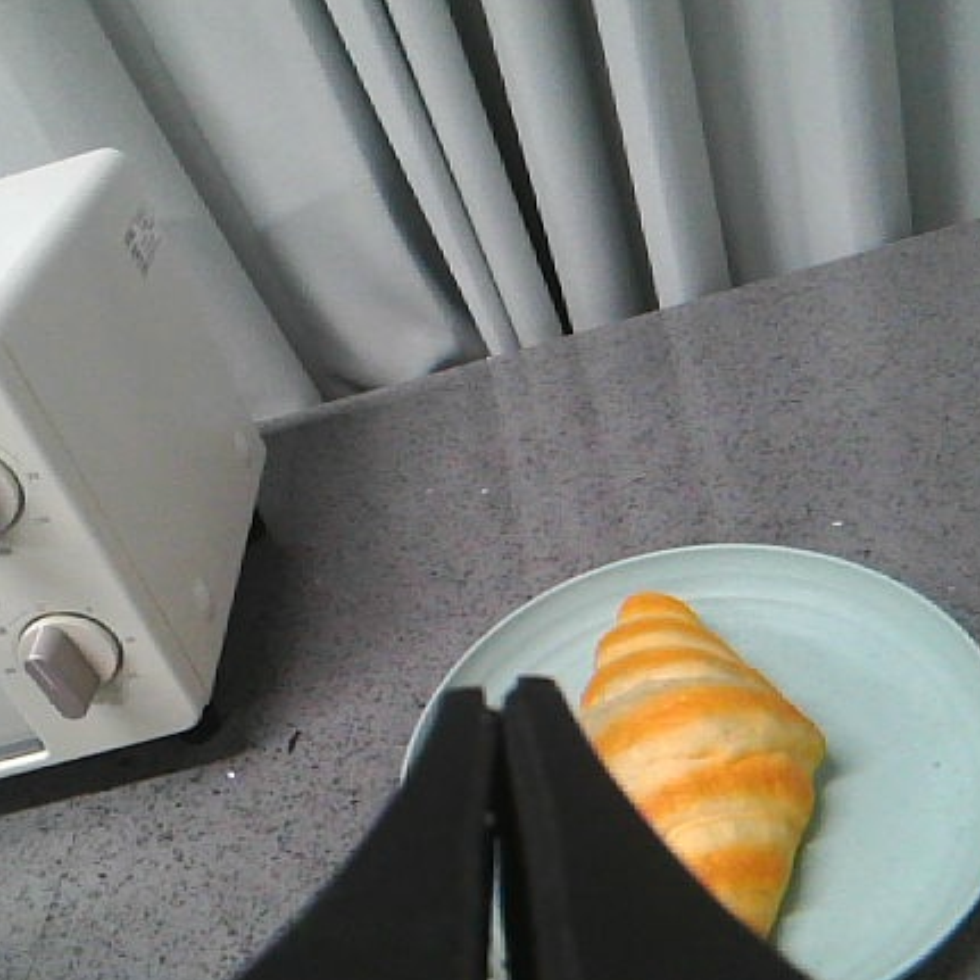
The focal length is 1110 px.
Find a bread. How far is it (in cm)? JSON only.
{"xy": [706, 756], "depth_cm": 33.3}
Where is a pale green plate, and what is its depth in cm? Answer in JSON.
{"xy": [910, 717], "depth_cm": 37.3}
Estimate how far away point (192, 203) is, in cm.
65.9
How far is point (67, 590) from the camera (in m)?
0.396
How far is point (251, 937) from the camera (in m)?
0.381
